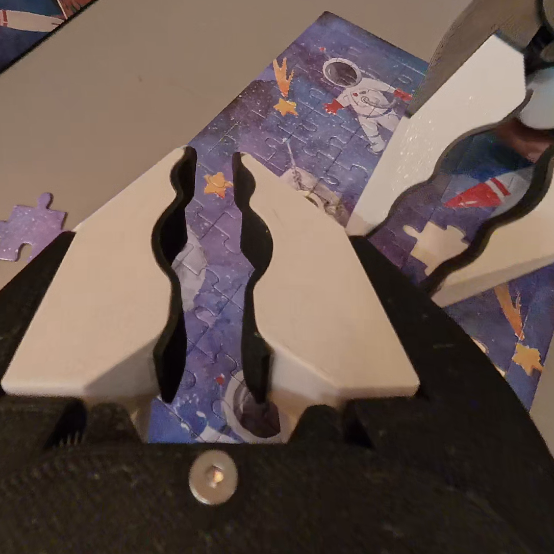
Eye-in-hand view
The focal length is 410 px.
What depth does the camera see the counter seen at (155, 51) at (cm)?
24.7
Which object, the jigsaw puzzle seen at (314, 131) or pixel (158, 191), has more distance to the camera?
jigsaw puzzle seen at (314, 131)
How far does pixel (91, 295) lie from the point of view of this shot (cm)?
7.7
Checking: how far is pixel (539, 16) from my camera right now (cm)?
14.3
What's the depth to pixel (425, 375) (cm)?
7.4
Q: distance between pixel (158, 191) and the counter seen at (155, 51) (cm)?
20.1
